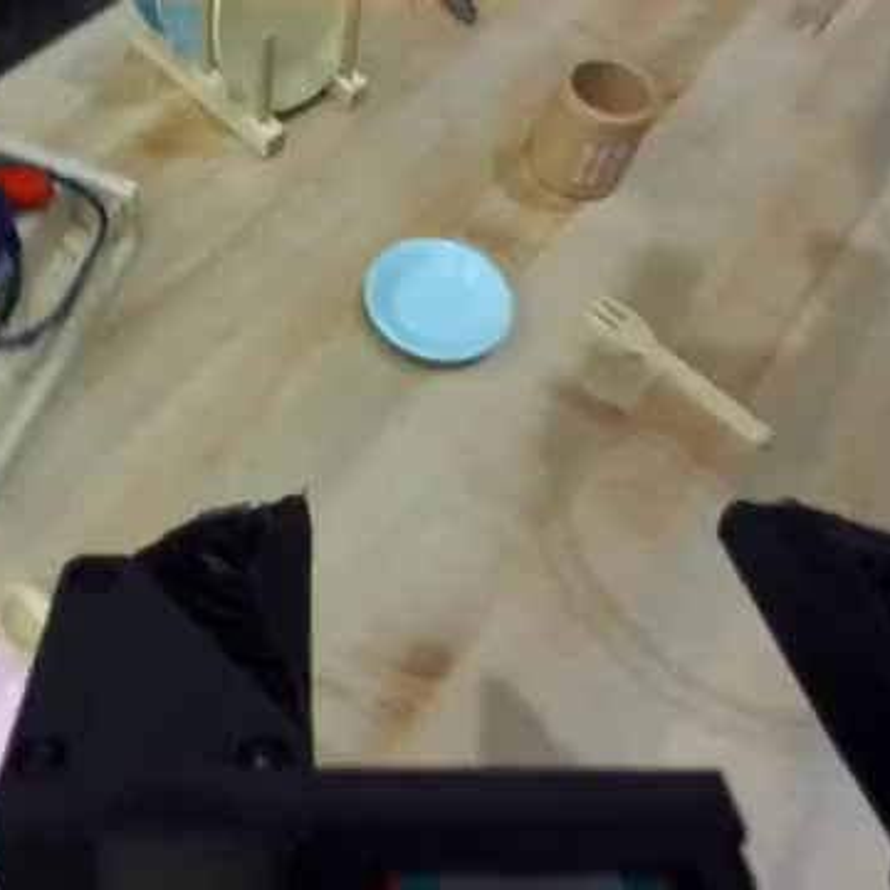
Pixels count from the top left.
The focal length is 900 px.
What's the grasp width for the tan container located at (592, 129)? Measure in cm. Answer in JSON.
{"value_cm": 5.6}

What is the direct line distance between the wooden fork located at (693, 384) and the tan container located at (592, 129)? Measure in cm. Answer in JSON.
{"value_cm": 15.0}

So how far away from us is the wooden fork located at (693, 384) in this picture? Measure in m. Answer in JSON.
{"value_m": 0.479}

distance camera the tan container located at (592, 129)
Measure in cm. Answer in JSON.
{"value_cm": 49.4}

